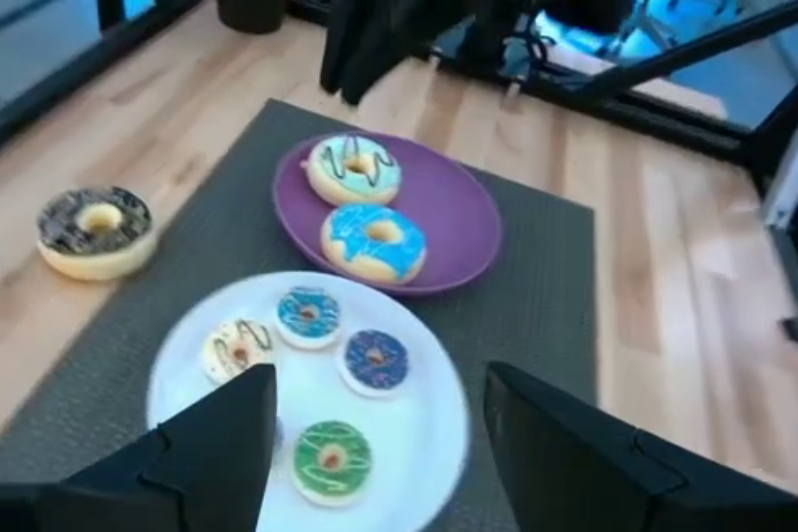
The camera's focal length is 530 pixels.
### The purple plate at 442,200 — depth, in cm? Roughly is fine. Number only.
50

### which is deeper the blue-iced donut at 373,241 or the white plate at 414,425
blue-iced donut

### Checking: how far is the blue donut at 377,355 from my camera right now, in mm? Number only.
359

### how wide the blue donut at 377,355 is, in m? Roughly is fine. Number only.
0.04

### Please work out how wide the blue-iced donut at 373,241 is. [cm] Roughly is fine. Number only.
8

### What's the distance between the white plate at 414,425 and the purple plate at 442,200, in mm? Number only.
236

